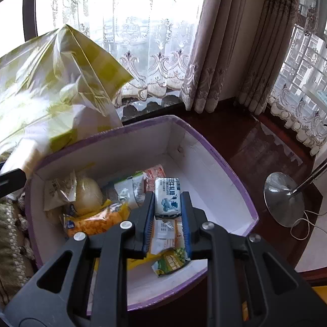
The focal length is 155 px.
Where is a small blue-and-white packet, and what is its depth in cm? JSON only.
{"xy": [167, 195], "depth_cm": 11.5}
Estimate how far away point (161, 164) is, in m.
0.358
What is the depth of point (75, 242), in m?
0.059
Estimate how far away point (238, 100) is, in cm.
136.3
